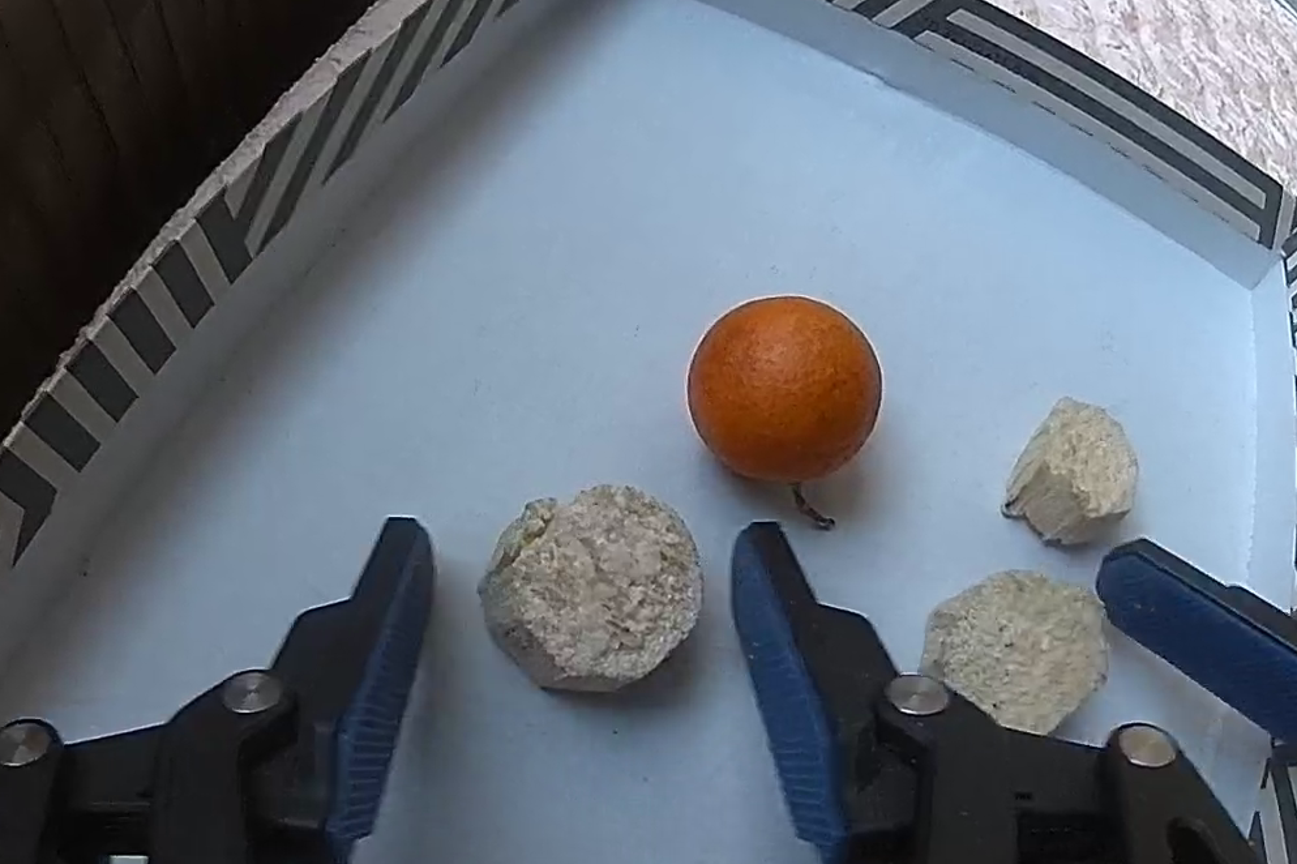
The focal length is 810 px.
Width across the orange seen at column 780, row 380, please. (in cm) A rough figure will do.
Close to 3 centimeters.

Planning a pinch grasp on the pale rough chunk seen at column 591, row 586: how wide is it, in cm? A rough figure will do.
3 centimeters

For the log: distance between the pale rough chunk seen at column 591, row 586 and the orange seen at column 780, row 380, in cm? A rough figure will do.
Looks like 4 centimeters.

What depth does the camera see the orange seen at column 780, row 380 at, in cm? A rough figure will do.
Close to 12 centimeters.

